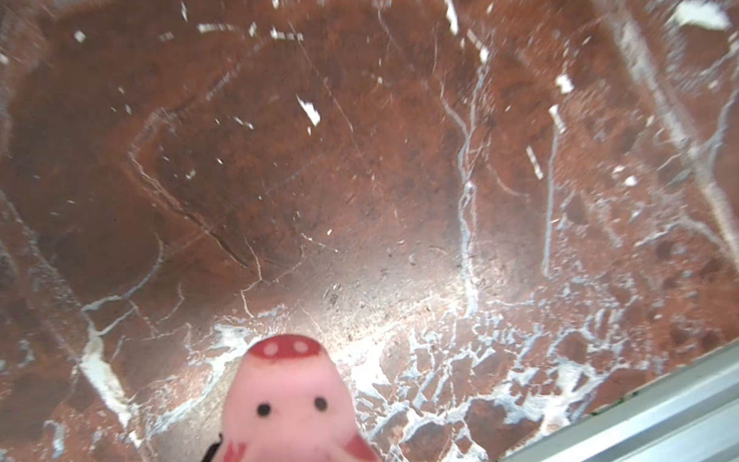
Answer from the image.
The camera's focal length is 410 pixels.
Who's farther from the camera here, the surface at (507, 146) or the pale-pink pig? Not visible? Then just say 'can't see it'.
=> the surface at (507, 146)
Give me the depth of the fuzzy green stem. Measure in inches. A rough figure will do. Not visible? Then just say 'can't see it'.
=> can't see it
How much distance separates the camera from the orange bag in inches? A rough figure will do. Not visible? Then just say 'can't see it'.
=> can't see it
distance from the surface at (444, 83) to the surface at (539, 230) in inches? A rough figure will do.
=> 3 in
